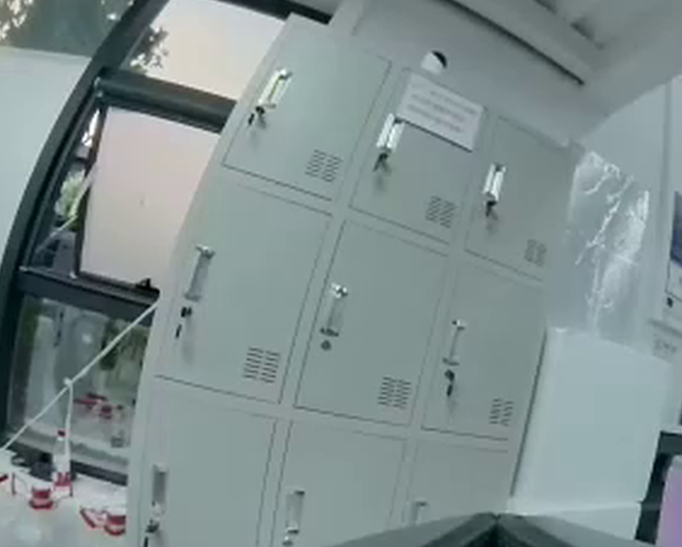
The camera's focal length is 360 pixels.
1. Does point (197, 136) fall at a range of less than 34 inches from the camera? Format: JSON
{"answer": false}
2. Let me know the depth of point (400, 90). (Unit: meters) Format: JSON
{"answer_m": 0.928}
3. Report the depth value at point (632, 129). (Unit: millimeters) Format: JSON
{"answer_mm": 1668}
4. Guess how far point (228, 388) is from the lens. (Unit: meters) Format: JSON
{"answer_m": 0.763}
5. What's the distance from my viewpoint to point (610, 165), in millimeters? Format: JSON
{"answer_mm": 1074}
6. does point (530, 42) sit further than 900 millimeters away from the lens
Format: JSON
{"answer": true}
